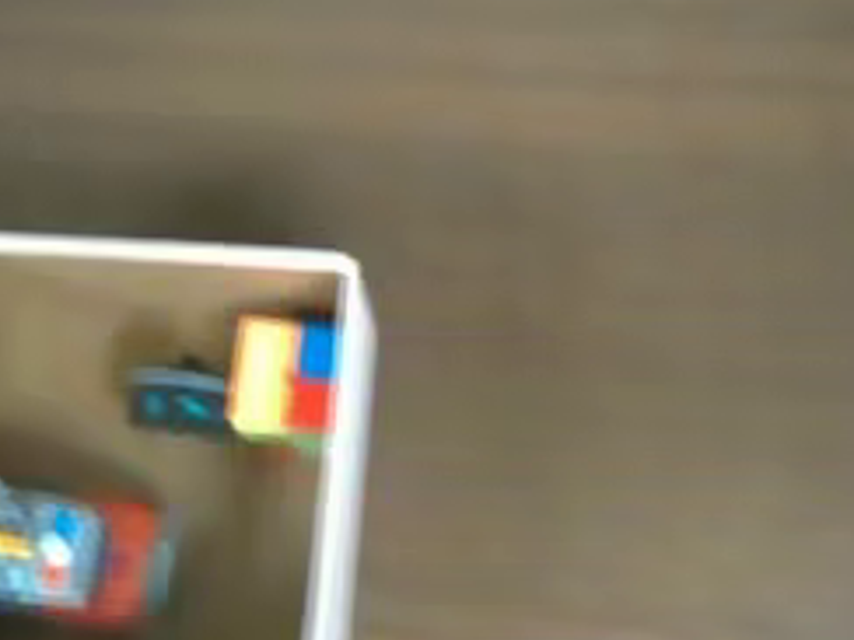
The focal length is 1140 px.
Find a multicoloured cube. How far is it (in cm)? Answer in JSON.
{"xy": [288, 347], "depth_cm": 51.3}
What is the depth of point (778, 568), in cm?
51.1
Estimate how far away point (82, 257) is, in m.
0.492
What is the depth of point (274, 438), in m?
0.549
